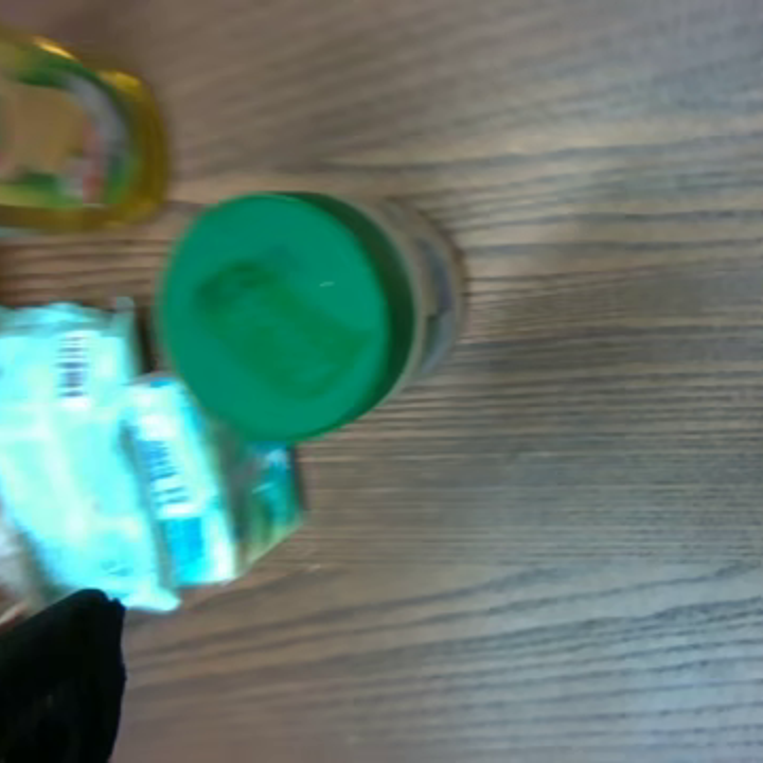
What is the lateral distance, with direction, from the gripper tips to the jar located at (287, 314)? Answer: left: 5.1 cm
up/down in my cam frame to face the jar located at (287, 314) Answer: up
